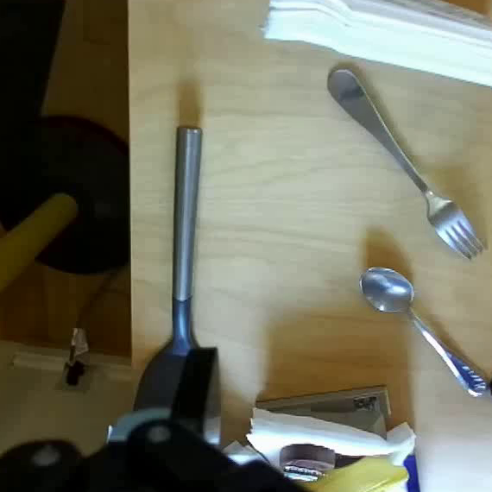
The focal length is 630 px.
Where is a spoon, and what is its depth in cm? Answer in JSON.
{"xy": [386, 287], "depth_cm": 58.5}
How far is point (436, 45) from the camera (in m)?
0.488
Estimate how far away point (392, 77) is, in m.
0.522
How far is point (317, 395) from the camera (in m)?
0.671
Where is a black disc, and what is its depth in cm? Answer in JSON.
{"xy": [67, 158], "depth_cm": 132.2}
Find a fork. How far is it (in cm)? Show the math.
Position in the image: (447, 218)
Edges: (334, 70), (475, 255)
Apparent span = √((475 - 334)² + (255 - 70)²) = 233 px
Actual span ≈ 21.0 cm
Distance from the camera = focal length · actual span / apparent span = 630 · 21.0 / 233 = 56.8 cm
